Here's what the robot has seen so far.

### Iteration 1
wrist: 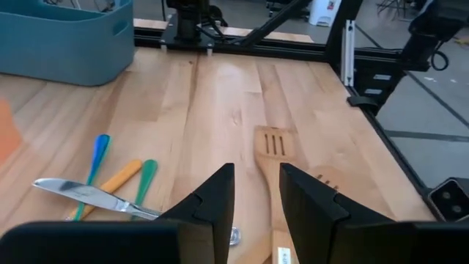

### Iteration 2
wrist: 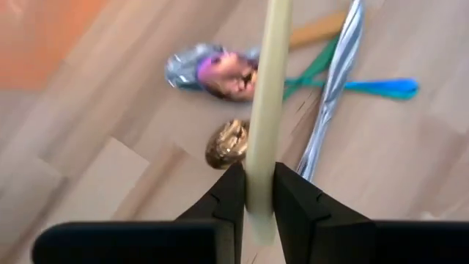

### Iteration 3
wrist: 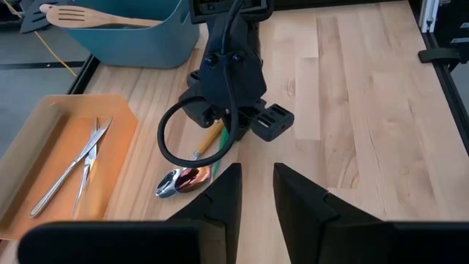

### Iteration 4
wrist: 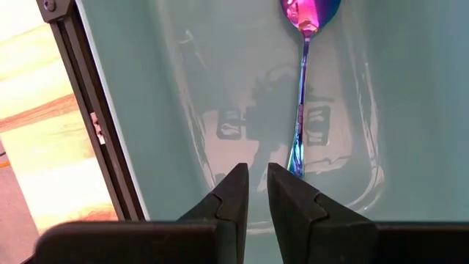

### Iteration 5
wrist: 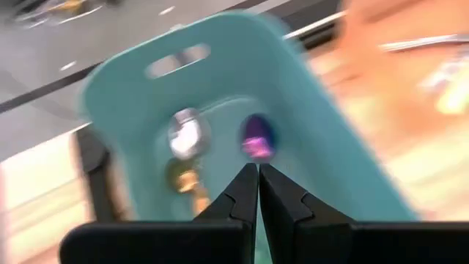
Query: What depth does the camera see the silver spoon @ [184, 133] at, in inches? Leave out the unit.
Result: 11.2
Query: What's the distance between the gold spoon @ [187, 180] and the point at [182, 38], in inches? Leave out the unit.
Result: 6.0
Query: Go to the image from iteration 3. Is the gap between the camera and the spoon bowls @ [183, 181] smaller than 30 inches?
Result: Yes
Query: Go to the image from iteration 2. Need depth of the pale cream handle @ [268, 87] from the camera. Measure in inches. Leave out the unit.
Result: 3.5
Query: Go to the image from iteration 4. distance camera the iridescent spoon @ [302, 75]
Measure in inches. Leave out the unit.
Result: 7.1
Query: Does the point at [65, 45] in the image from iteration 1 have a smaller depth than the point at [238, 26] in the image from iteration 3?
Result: No
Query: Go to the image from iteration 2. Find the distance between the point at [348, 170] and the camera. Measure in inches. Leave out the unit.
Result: 8.5
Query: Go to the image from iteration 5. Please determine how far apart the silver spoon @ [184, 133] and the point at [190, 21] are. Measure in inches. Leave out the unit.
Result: 54.8
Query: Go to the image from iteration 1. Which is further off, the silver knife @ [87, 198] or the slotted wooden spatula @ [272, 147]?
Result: slotted wooden spatula
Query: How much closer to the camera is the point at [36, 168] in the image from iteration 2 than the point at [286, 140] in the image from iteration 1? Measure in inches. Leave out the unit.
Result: 6.9
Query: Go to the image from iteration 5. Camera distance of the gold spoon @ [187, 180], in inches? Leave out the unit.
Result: 10.8
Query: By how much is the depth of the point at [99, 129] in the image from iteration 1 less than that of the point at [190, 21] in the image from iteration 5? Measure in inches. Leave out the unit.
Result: 43.9
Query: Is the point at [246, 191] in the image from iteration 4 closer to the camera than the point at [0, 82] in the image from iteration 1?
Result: Yes
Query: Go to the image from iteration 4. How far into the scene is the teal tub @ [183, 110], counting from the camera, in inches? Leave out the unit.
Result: 7.8
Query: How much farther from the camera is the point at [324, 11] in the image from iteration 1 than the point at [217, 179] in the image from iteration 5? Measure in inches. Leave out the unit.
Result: 128.4
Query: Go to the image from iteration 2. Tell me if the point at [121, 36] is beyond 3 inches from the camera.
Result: Yes
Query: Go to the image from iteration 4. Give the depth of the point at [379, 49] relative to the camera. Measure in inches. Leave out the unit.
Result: 6.5
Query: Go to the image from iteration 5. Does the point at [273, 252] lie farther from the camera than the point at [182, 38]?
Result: No
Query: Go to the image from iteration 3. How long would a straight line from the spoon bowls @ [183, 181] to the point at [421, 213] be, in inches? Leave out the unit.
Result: 13.2
